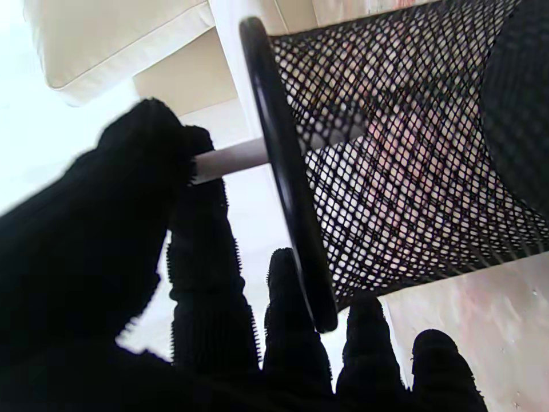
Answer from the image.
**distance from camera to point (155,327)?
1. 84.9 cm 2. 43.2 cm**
2

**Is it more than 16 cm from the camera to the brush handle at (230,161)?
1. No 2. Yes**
1

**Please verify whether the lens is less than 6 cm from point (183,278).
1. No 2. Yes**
1

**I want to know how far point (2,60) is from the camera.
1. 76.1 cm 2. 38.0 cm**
2

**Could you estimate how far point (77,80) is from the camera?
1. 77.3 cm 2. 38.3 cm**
2

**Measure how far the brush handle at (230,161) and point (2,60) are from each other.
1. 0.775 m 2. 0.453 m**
2

